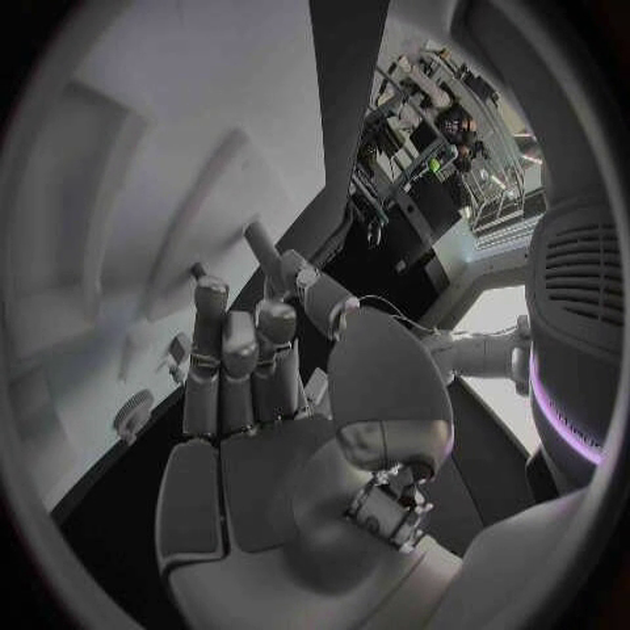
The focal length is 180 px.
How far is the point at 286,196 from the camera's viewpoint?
0.487 feet

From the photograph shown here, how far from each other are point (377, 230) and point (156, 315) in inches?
41.08

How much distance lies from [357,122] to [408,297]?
3.594m

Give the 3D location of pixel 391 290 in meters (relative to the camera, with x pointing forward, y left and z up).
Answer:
(3.091, -1.532, 0.345)

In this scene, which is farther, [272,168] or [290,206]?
[290,206]

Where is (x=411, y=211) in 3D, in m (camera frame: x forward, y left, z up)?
(0.894, -0.610, 0.492)

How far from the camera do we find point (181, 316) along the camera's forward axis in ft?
0.443

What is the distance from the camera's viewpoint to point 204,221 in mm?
83

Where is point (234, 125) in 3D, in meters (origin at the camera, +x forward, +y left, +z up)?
(0.056, 0.034, 0.066)

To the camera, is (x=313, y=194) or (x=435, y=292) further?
(x=435, y=292)

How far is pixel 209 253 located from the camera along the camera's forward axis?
0.357 ft

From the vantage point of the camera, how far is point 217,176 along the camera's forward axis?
69 millimetres

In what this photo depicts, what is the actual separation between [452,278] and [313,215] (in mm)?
3940

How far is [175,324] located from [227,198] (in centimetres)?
10.7

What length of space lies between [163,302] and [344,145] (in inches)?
8.22

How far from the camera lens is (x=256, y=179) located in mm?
96

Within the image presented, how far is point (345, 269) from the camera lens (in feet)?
10.624

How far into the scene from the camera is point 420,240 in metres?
0.942

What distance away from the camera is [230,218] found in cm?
10.2

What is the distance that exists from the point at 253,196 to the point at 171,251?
0.062 meters

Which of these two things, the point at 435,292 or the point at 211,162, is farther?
the point at 435,292

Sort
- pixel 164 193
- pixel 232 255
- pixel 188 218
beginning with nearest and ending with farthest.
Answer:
pixel 164 193 < pixel 188 218 < pixel 232 255

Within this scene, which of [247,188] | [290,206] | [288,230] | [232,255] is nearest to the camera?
[247,188]
